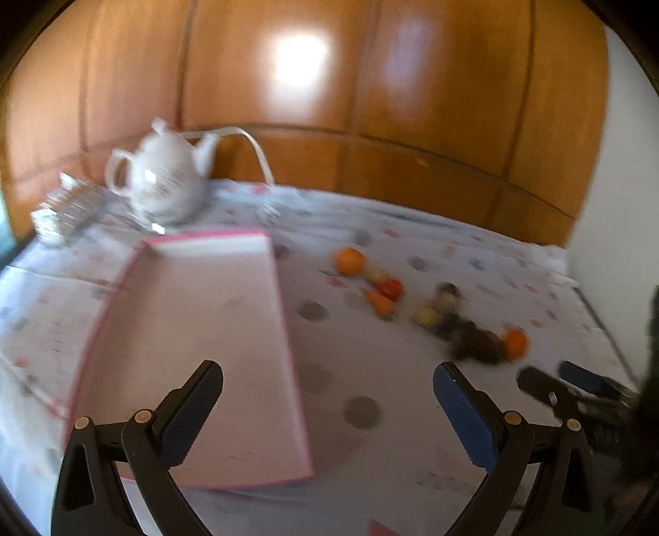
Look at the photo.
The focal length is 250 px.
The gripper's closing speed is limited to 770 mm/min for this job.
Q1. From where the camera stands, is the surface at 346,474 or the white teapot @ 163,177 closer?
A1. The surface at 346,474

Q2. From the camera, how far is the orange @ 350,260 in inches?
A2. 12.4 inches

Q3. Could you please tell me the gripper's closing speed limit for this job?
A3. 770 mm/min

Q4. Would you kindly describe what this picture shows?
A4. A robot gripper reaches over a patterned white cloth holding a pink-edged tray, a white teapot or kettle, a crinkled silvery item and a group of small fruit-like objects, with a curved wooden panel behind.

Q5. The surface at 194,231 vs the red fruit @ 390,289: how much deeper into the scene is the first in inches?
A5. 2.7 inches

Q6. Camera distance of the pink-rimmed tray @ 198,351 in inches?
A6. 8.0 inches

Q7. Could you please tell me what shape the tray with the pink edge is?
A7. The tray is rectangular.

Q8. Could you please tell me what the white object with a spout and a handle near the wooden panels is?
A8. A teapot or kettle

